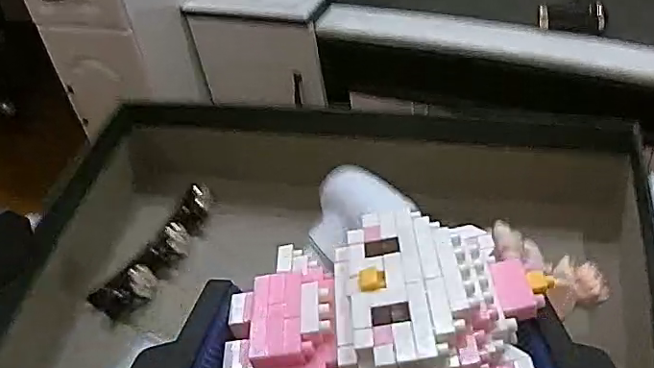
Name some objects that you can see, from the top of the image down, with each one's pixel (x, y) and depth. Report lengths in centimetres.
1. white plastic object: [348, 193]; 25.6 cm
2. black hair clip: [137, 283]; 27.8 cm

